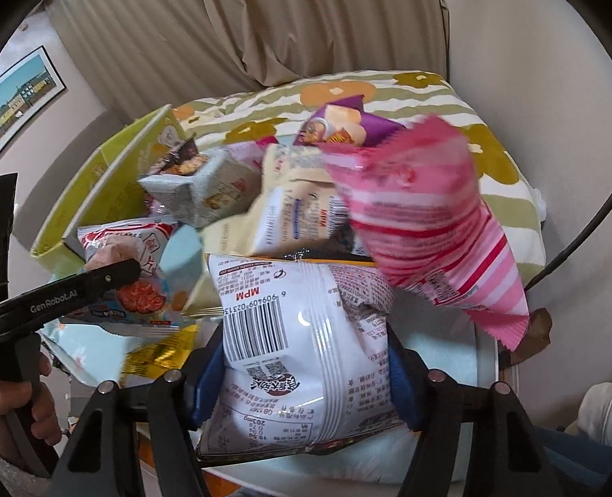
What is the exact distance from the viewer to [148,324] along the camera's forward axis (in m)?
0.155

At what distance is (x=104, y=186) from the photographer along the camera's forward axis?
21.9cm

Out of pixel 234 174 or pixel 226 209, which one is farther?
pixel 226 209

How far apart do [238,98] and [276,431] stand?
1.387m

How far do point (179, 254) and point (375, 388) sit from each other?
0.272 m

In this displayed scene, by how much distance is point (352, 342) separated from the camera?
8.3 cm

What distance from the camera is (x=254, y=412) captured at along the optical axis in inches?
2.91

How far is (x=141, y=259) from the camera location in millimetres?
164

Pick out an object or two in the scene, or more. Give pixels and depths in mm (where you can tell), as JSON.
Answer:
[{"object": "pink striped bag", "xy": [426, 235]}, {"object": "barcode", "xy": [255, 328], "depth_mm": 89}]

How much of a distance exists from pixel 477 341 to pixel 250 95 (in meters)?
1.355

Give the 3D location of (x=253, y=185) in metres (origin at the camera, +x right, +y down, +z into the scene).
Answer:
(-0.045, -0.055, 0.205)

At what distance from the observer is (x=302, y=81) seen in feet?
3.227

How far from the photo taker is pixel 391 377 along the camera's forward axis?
8.3 centimetres

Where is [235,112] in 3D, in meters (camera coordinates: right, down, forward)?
(-0.306, -0.605, 0.934)

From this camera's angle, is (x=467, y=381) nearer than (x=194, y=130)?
Yes

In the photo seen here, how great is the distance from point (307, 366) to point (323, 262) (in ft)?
0.169

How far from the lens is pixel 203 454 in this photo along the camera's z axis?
0.068m

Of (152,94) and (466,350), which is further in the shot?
(152,94)
